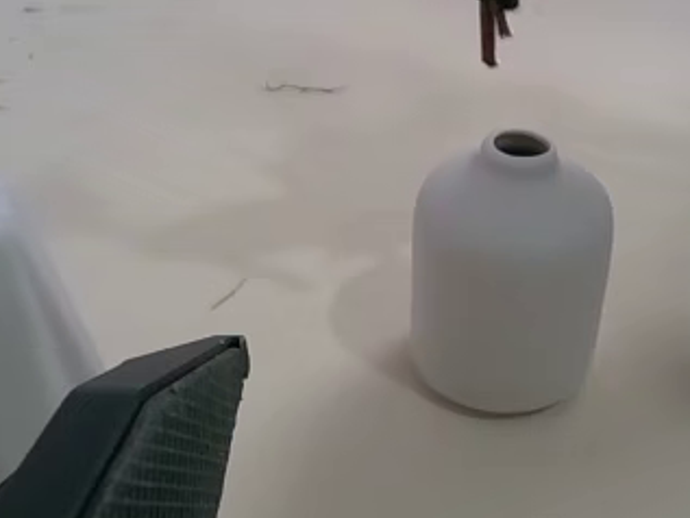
Query: How far into the scene is the surface at x=419, y=218, counting from the camera, in centimeters?
Result: 29.5 centimetres
Query: From this vantage point, how far off is the surface at x=477, y=447, in centimeters?
Result: 29.4 centimetres
Query: Estimate, in the real 3D scene, the distance from the surface at x=419, y=218 to the surface at x=477, y=447. Measure in centimeters.
Result: 8.2 centimetres
Query: For the surface at x=551, y=303 and the surface at x=112, y=425, whose distance to the camera is larger?
Result: the surface at x=551, y=303
Query: Which one's further back, the surface at x=116, y=514 or the surface at x=495, y=410?
Result: the surface at x=495, y=410
Query: How far away does the surface at x=651, y=442 sit from the point where this was shot, in centimeters?
Result: 28.9 centimetres
Query: Find the distance between the surface at x=495, y=410 and the surface at x=116, y=514. Measure in centimeters.
Result: 24.6 centimetres
Query: How far do you reckon the surface at x=651, y=442 is from the surface at x=551, y=303, in centimeters?
Result: 6.5 centimetres
